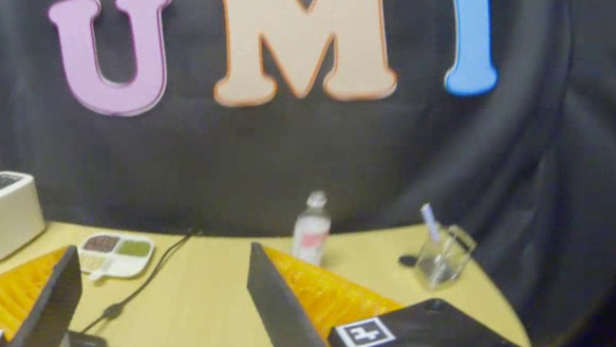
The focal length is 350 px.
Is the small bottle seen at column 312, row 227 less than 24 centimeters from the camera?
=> No
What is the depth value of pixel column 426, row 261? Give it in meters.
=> That's 0.640 meters.
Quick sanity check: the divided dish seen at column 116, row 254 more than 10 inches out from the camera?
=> Yes
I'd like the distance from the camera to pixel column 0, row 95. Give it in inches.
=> Approximately 21.5 inches.
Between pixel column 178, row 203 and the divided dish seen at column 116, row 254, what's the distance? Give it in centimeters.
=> Just about 19.7 centimeters.
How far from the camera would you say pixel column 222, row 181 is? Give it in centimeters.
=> The depth is 71.1 centimeters.
